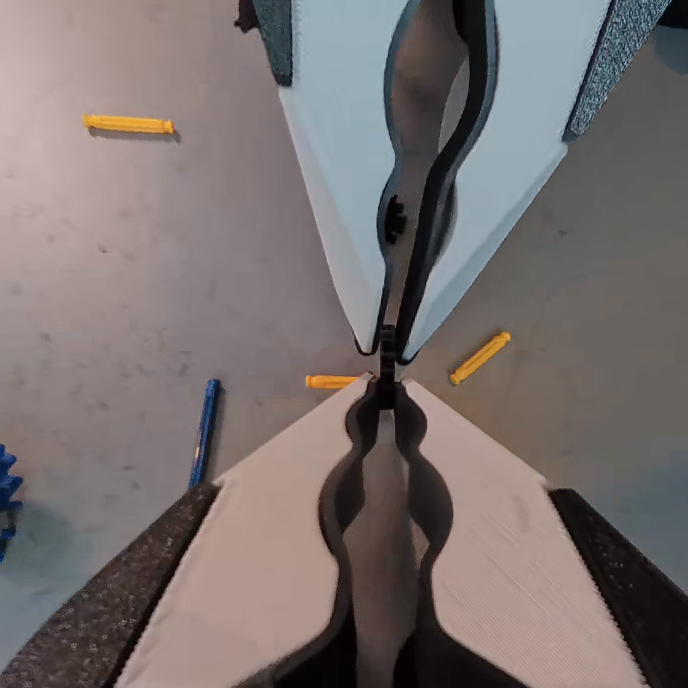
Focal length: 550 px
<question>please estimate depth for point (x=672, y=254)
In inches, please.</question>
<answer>7.9in</answer>
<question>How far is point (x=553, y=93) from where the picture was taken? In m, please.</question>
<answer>0.123m</answer>
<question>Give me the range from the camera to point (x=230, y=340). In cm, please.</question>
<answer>16.9cm</answer>
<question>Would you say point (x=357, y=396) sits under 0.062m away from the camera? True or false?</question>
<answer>false</answer>
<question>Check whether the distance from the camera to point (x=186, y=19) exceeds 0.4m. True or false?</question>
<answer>false</answer>
